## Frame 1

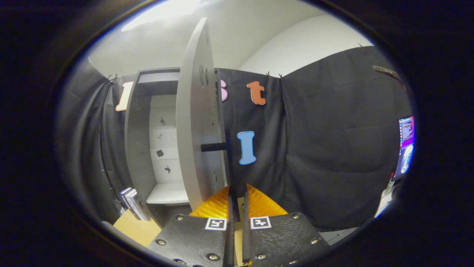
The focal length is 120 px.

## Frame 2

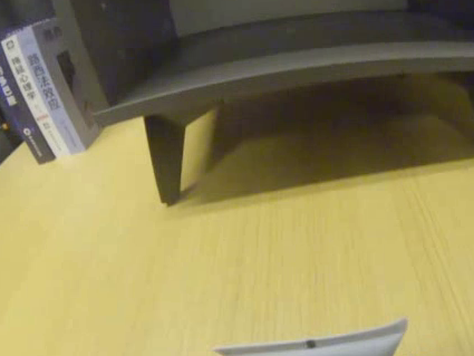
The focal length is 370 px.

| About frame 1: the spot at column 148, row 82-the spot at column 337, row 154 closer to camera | the spot at column 148, row 82 |
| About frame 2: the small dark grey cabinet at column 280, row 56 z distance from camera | 30 centimeters |
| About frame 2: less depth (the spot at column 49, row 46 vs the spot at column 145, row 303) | the spot at column 145, row 303 |
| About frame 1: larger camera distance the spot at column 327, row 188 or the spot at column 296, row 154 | the spot at column 296, row 154 |
